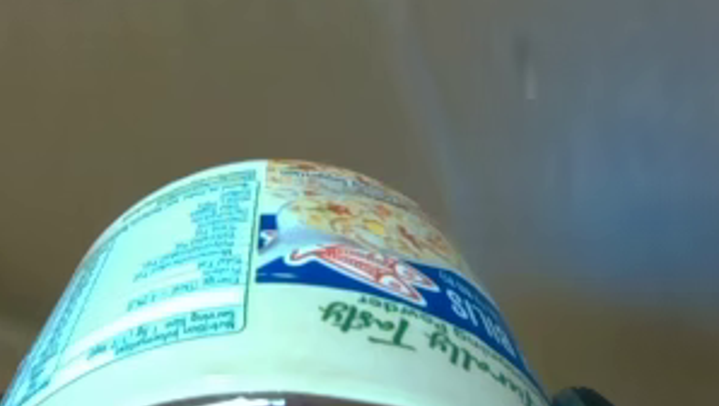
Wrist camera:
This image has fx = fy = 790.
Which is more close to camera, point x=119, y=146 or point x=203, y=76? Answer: point x=203, y=76
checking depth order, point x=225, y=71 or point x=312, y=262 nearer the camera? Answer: point x=312, y=262
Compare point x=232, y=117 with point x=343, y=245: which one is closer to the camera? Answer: point x=343, y=245
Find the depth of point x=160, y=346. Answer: 7.7 cm
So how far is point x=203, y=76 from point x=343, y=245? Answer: 22.8 cm
